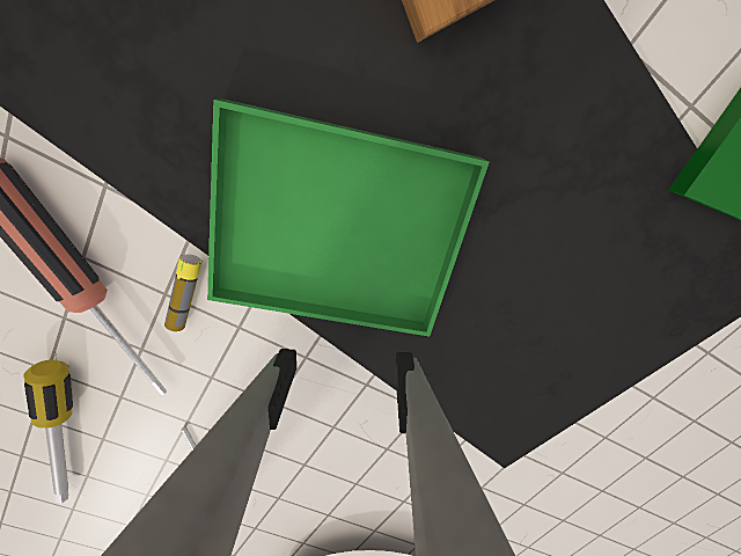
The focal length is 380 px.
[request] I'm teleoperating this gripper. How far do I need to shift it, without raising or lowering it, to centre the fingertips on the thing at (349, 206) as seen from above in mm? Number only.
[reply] 36
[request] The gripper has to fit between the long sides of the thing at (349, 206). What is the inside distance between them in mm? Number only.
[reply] 90
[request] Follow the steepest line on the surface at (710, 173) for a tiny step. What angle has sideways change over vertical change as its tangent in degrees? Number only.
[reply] 89
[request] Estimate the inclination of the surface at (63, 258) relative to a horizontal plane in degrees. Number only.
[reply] 68
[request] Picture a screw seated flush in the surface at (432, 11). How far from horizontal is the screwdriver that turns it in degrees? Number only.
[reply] 90
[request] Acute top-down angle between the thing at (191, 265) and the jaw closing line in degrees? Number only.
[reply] 68
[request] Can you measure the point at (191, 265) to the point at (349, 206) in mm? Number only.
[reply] 84
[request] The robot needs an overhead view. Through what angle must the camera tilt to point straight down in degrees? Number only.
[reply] 26
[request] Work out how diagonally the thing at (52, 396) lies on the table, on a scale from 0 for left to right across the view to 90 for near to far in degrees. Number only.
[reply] 75
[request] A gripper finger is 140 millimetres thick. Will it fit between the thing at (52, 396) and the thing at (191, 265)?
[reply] No.
